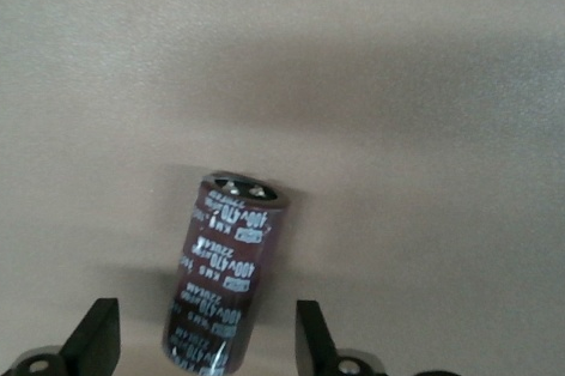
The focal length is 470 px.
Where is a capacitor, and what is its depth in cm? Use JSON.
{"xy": [225, 271], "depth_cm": 14.3}
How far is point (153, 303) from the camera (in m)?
0.177
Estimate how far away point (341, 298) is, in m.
0.168
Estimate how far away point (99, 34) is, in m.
0.158
